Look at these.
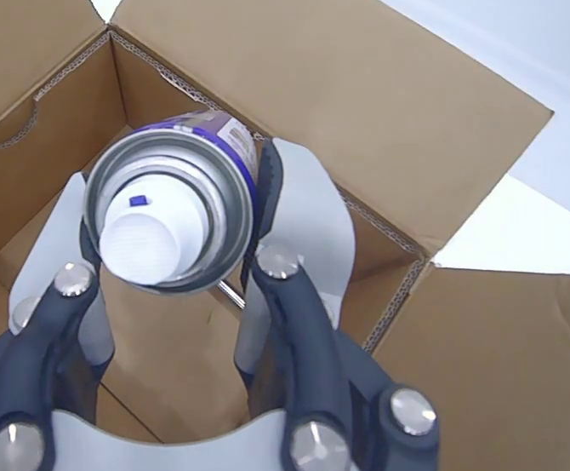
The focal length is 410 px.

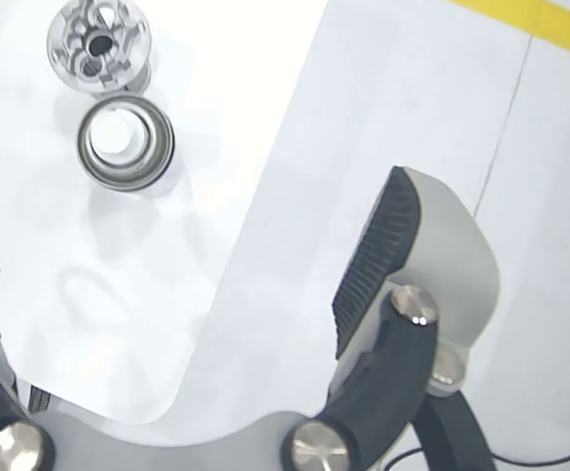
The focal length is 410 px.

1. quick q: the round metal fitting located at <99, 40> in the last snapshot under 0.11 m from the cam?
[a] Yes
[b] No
b
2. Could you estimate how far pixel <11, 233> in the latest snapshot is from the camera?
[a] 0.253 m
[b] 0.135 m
a
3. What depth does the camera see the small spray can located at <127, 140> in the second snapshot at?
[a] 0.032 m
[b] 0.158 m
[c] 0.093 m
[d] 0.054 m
b
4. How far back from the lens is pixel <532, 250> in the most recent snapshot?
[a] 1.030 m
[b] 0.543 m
a
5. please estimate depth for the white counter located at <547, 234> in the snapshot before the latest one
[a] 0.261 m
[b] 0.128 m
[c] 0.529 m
c
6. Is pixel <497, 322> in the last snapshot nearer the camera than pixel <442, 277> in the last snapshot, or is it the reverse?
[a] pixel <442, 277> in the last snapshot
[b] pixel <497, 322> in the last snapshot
a
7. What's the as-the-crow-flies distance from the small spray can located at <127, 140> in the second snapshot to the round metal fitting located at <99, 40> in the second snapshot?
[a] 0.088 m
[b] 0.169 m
a
